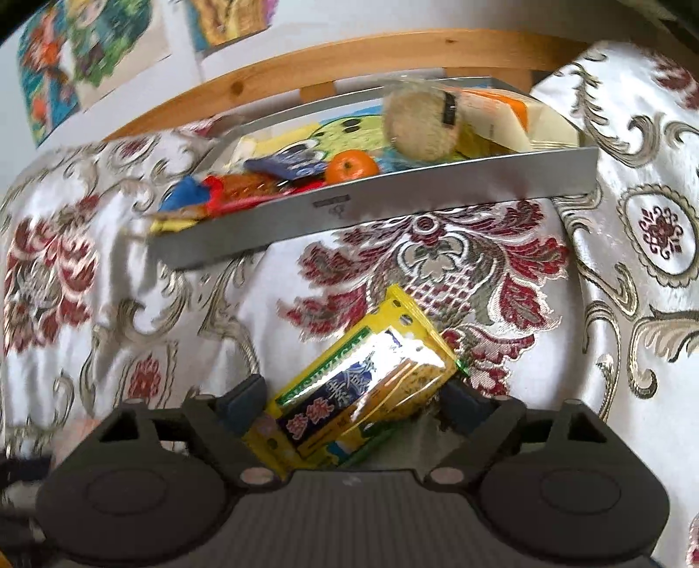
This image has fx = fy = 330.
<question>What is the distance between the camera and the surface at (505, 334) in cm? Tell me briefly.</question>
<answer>Roughly 14.3 cm from the viewpoint.</answer>
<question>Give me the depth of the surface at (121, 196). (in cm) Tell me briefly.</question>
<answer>25.6 cm, roughly.</answer>
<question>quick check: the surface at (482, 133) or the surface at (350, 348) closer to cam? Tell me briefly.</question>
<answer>Should be the surface at (350, 348).</answer>
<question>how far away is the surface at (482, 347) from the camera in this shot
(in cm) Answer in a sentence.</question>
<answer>It's about 14.5 cm away.</answer>
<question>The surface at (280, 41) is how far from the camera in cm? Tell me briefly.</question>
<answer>35.0 cm or so.</answer>
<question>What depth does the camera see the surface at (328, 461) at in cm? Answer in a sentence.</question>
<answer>The camera is 12.1 cm from the surface at (328, 461).</answer>
